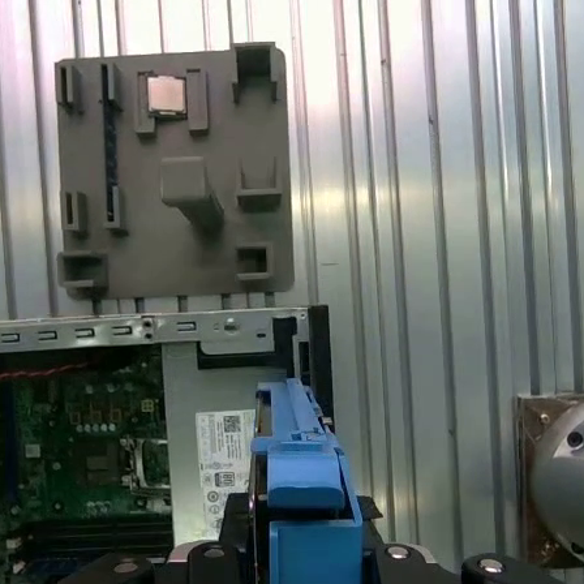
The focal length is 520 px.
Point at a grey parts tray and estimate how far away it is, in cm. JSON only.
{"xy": [177, 198], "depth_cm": 32.8}
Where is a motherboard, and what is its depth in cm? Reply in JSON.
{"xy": [55, 437], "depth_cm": 46.1}
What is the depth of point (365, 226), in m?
0.471
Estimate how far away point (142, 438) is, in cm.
45.6
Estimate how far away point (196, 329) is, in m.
0.303
